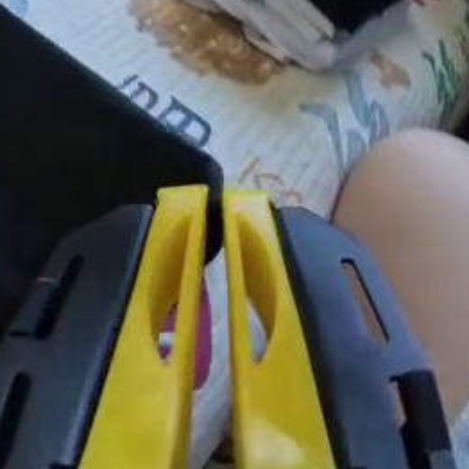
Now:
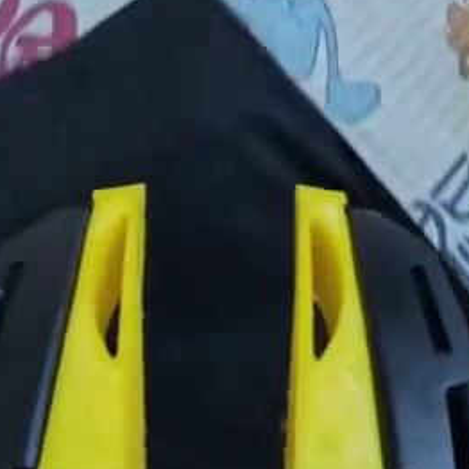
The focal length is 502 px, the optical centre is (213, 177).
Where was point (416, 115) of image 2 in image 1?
[92, 54]
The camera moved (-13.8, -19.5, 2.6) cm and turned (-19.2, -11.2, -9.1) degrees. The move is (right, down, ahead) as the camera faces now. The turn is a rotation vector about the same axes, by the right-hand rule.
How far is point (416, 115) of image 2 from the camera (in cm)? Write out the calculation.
In image 1: (92, 54)
Lens distortion: too large to triangulate
Depth by eye ≈ 32.4 cm
